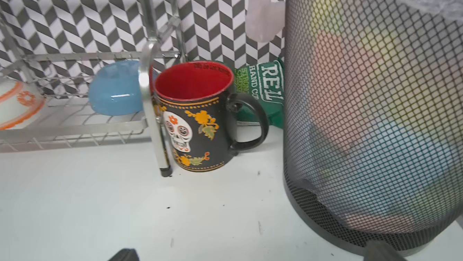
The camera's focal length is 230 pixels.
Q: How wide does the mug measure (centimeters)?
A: 10.9cm
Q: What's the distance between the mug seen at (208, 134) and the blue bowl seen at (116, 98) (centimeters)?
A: 14.6cm
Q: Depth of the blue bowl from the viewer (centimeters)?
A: 32.2cm
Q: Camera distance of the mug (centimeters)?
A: 27.9cm
